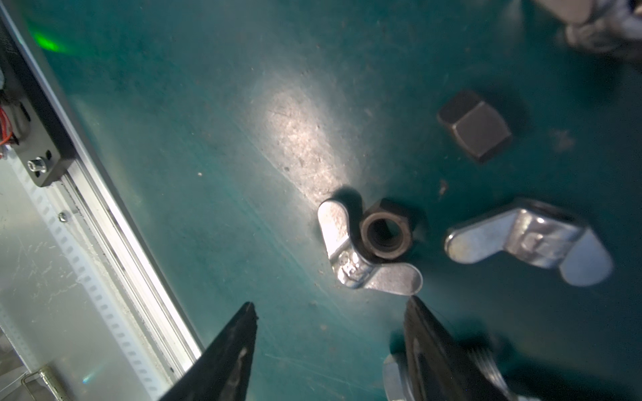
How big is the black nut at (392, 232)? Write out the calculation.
Actual span ≈ 2.3 cm
Edge pixels: (362, 217), (412, 242)
Span in pixels = √((412 - 362)² + (242 - 217)²) = 56 px
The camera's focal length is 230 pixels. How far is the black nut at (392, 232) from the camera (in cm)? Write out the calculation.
Depth = focal length · actual span / span in pixels = 230 · 2.3 / 56 = 9.4 cm
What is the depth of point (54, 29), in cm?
15.5
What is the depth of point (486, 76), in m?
0.08
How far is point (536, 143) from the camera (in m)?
0.08
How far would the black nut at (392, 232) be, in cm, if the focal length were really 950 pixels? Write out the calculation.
Depth = focal length · actual span / span in pixels = 950 · 2.3 / 56 = 39.0 cm
